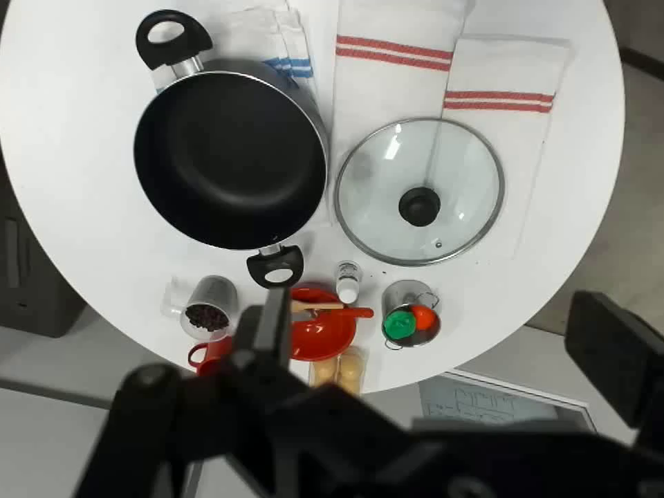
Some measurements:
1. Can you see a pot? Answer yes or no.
Yes
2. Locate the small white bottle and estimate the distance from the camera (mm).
x=347, y=284, 800 mm
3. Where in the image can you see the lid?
x=420, y=191
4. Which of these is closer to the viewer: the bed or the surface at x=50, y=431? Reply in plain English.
No bed in view, so I can't say.
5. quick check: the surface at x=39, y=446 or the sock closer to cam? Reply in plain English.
I don't see any sock in this image.
